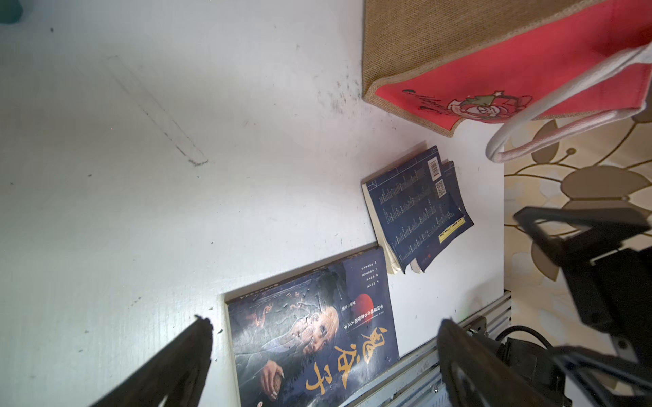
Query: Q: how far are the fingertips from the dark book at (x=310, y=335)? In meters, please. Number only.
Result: 0.172
